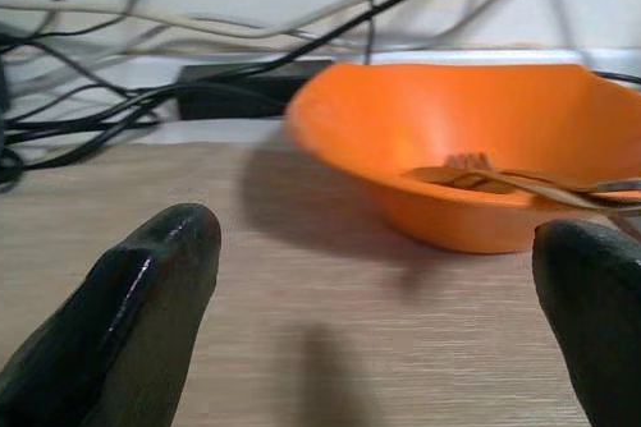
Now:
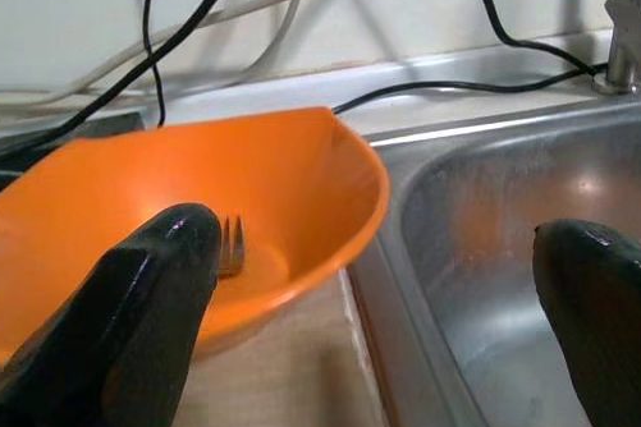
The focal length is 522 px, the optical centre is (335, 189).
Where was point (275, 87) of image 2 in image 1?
[459, 58]
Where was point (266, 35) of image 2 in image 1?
[462, 7]
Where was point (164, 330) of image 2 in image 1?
on the gripper
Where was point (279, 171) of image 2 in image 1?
[526, 118]
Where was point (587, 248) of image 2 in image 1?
on the gripper
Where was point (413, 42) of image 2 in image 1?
[593, 35]
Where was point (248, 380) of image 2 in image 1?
hidden
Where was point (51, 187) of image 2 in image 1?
[330, 97]
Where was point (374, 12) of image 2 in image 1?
[565, 0]
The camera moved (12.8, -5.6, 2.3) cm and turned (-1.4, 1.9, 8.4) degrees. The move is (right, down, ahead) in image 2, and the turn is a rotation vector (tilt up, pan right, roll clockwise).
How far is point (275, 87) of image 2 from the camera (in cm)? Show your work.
In image 1: (459, 58)
Lens distortion: small
Without the rotation = (459, 58) rotated by (1.4, -1.9, -8.4) degrees = (420, 30)
Disparity in x = 420 − 275 = 145 px
Pixels from centre = 420 − 335 = 85 px
Depth = (focal length × move right − pixels from centre × move ahead) ÷ disparity = (522 × 12.8 − 85 × 2.3) ÷ 145 = (6681.6 − 195.5) ÷ 145 = 6486.1 ÷ 145 = 44.7 cm
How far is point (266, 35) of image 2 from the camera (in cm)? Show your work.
In image 1: (462, 7)
Lens distortion: small
Without the rotation = (462, 7) rotated by (1.4, -1.9, -8.4) degrees = (416, -22)
Disparity in x = 416 − 266 = 150 px
Pixels from centre = 416 − 335 = 81 px
Depth = (focal length × move right − pixels from centre × move ahead) ÷ disparity = (522 × 12.8 − 81 × 2.3) ÷ 150 = (6681.6 − 186.3) ÷ 150 = 6495.3 ÷ 150 = 43.3 cm
